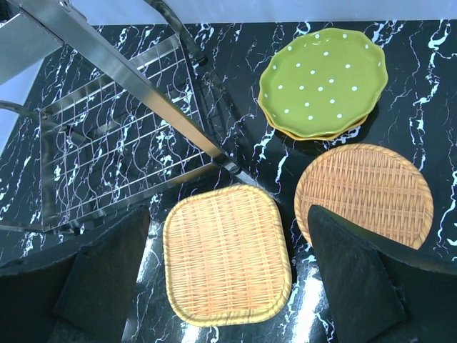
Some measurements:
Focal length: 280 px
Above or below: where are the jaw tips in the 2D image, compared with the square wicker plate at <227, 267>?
above

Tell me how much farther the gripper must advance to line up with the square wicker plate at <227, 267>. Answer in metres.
0.088 m

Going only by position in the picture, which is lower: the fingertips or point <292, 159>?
the fingertips

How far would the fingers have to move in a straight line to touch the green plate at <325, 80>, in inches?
14.9 in

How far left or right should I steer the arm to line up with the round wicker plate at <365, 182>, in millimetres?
194 mm to the right

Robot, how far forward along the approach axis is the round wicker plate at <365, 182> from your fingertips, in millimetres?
165 mm

